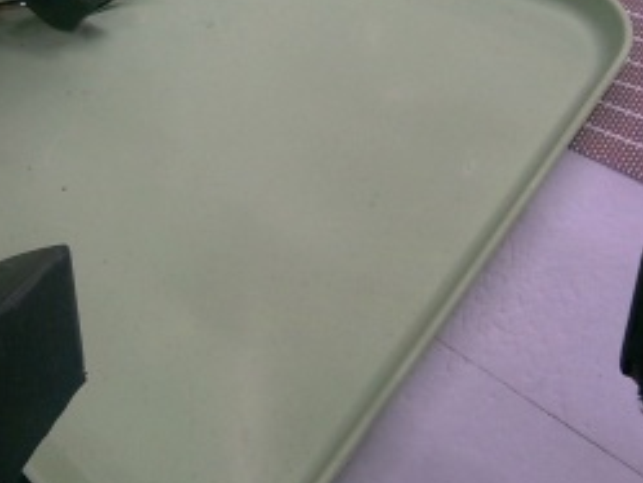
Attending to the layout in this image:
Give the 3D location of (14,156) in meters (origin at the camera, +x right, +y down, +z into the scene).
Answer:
(-0.135, -0.037, 0.239)

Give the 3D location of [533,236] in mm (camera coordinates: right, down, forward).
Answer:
(73, -2, 196)

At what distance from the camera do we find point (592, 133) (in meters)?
0.212

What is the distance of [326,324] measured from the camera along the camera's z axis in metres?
0.187

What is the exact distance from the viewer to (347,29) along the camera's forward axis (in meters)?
0.249

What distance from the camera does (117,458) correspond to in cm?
17.3

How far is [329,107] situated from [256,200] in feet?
0.167

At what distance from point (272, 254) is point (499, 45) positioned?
5.09 inches

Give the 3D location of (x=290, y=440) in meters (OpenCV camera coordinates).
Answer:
(-0.010, 0.060, 0.170)

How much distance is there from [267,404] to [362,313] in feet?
0.139

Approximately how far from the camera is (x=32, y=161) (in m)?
0.236

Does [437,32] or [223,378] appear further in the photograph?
[437,32]

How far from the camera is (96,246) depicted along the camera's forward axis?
8.34 inches

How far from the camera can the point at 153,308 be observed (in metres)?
0.196

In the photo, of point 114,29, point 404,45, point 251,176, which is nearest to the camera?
point 251,176

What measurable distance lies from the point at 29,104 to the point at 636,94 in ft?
0.848

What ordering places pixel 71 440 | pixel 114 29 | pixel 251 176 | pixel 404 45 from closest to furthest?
1. pixel 71 440
2. pixel 251 176
3. pixel 404 45
4. pixel 114 29

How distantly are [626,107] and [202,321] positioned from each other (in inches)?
6.93

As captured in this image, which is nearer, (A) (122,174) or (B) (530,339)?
(B) (530,339)

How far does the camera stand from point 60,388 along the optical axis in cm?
8.2

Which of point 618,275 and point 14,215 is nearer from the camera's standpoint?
point 618,275

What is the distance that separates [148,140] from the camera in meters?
0.234

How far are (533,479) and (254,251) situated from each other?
0.113 metres
